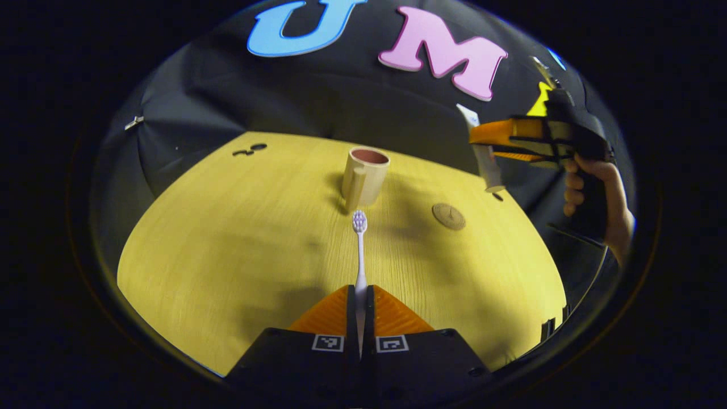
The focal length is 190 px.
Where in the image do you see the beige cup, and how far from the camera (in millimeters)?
(364, 176), 276 millimeters

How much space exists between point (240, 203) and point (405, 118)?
1.628ft

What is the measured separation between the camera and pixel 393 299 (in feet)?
0.372

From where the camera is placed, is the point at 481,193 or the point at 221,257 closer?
the point at 221,257

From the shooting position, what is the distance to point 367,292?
125 millimetres

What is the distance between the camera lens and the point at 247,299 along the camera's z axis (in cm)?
16.8

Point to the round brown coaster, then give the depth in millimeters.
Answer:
(448,217), 387 millimeters

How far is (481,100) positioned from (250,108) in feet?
2.388

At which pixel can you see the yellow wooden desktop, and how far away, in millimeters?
(238, 238), 231 millimeters

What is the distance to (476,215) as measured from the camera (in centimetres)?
42.7

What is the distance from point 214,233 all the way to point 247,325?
175 mm

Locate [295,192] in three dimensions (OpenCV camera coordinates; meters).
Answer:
(-0.134, -0.035, 0.343)

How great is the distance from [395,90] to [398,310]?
534 mm

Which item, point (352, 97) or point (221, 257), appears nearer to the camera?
point (221, 257)

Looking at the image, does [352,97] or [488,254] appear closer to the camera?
[488,254]

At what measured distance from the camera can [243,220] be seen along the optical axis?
26.0 cm

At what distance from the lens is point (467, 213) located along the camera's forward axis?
0.421 m

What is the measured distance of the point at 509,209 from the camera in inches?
20.30

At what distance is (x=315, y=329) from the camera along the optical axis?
7.5 centimetres

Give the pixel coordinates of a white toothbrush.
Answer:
(359, 250)

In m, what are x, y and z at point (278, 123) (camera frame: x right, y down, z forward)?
(-0.279, -0.318, 0.494)
